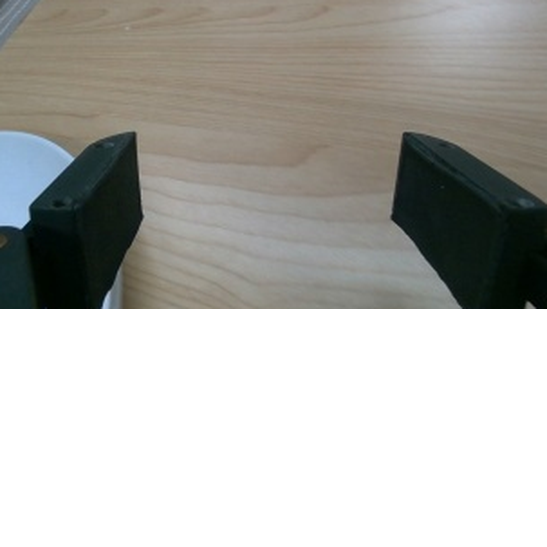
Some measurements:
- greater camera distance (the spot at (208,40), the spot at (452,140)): The spot at (208,40)
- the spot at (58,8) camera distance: 30.0 cm
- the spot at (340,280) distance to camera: 15.1 cm
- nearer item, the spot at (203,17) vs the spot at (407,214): The spot at (407,214)
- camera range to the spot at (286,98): 20.2 cm
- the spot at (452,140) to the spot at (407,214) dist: 8.9 cm
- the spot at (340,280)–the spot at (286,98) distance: 9.3 cm
